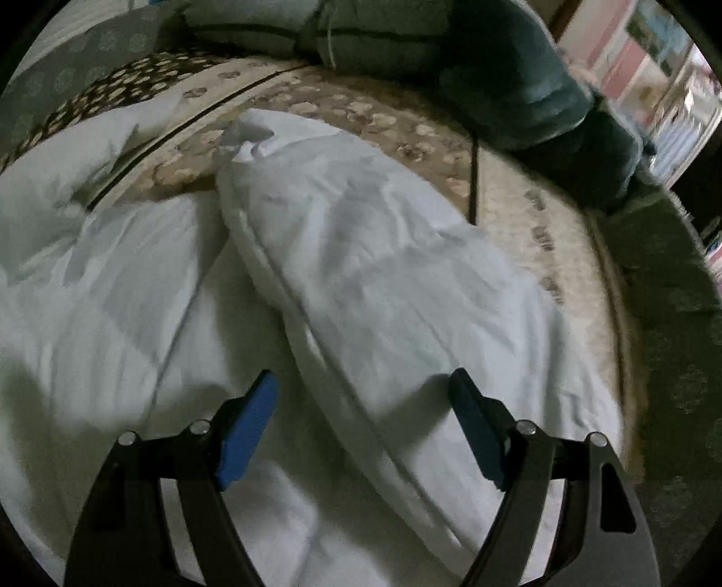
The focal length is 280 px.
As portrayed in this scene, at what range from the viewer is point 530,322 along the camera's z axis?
160mm

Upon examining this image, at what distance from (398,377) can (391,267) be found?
2.15 inches

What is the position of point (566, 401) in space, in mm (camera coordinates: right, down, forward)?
(132, 68, 134)

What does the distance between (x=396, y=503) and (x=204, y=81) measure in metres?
0.662

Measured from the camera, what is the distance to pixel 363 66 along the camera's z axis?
47.9cm

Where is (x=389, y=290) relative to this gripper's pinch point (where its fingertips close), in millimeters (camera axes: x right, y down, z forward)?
(12, -40, 3)

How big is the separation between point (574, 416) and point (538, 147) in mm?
534

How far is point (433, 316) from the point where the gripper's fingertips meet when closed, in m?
0.044

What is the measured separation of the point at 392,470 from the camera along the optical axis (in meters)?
0.099

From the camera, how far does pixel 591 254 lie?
38.1cm

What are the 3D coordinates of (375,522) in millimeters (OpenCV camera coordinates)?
(8, 120, 112)

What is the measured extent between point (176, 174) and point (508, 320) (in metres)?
0.341

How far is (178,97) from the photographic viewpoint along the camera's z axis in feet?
1.035

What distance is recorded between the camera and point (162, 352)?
131 mm

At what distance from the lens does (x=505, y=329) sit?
0.475 feet

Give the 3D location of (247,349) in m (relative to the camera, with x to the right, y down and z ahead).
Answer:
(-0.063, 0.029, 0.144)

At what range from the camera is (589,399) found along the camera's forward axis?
0.134m

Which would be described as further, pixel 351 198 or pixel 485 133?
pixel 485 133

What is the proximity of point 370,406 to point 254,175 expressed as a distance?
15.1 centimetres

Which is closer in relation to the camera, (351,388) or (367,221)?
(351,388)

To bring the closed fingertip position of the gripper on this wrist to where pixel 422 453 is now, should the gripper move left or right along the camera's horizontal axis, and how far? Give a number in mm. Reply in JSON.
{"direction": "right", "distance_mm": 24}

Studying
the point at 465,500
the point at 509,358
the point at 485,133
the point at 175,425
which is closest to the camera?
the point at 465,500

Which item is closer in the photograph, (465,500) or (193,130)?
(465,500)

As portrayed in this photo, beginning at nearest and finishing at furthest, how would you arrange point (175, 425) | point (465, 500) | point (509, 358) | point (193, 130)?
point (465, 500), point (175, 425), point (509, 358), point (193, 130)

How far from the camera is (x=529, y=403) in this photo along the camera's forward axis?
134 mm

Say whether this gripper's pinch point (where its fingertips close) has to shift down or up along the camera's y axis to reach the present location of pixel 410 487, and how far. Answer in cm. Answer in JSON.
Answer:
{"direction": "down", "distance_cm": 4.4}

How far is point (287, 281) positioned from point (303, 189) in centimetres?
6.5
